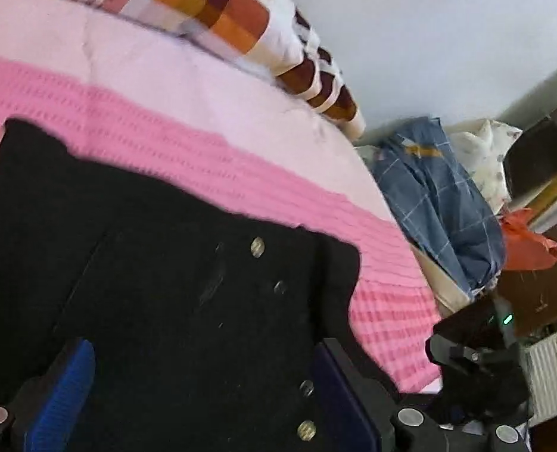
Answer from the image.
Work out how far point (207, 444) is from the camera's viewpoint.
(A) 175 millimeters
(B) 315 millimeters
(A)
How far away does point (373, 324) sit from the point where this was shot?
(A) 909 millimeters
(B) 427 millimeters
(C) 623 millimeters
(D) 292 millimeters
(B)
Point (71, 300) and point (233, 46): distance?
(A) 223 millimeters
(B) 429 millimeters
(B)
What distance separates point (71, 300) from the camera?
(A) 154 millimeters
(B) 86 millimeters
(A)
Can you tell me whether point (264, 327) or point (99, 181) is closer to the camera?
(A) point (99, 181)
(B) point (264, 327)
(A)
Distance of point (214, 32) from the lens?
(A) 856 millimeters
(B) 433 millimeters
(B)
